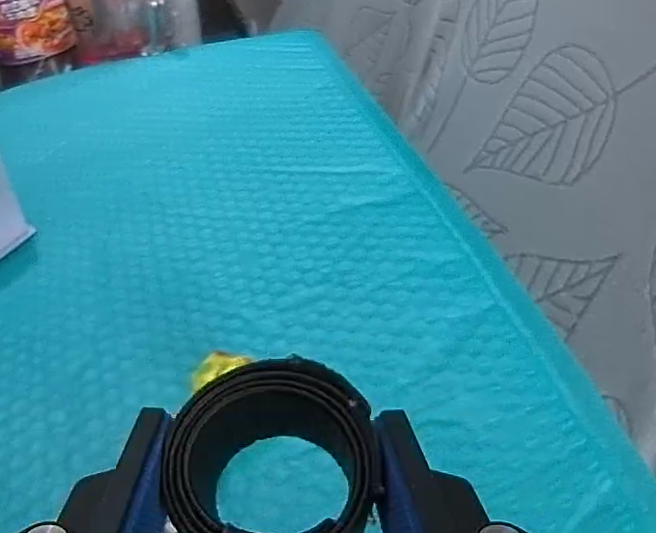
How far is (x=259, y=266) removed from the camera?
0.862 feet

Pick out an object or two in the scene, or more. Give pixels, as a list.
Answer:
- black rolled band (268, 479)

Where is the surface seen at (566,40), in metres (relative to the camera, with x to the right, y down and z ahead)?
(0.168, -0.155, 0.368)

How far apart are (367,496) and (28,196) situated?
292 millimetres

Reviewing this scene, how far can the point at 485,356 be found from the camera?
0.709ft

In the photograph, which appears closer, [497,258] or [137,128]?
[497,258]

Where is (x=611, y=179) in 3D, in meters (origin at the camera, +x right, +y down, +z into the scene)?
(0.180, -0.055, 0.344)

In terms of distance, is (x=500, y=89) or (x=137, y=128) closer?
(x=137, y=128)

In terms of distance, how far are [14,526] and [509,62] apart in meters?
0.418

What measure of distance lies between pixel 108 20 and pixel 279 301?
0.291 metres

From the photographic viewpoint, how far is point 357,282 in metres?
0.251

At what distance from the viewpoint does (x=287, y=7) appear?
898 millimetres

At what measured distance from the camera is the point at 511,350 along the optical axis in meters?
0.216

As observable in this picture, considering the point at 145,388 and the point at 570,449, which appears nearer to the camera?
the point at 570,449

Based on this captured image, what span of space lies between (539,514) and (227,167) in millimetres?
233

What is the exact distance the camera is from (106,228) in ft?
0.942

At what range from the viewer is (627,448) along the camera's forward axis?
179mm

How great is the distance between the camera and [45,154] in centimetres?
34.0
